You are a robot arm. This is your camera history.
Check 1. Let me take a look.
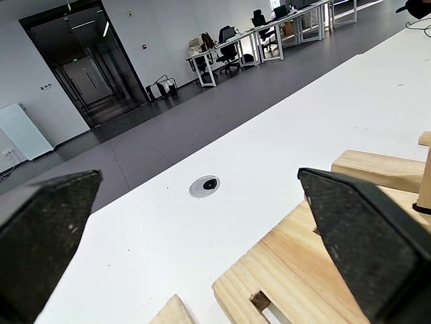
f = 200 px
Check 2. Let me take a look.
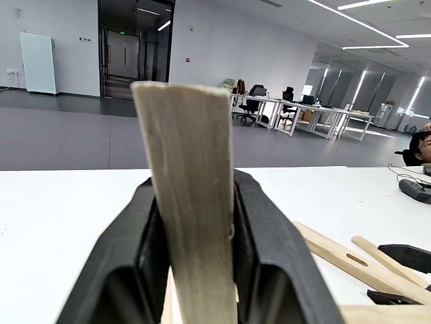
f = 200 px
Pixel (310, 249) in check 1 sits 19.5 cm from the camera.
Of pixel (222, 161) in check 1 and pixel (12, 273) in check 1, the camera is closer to pixel (12, 273) in check 1.
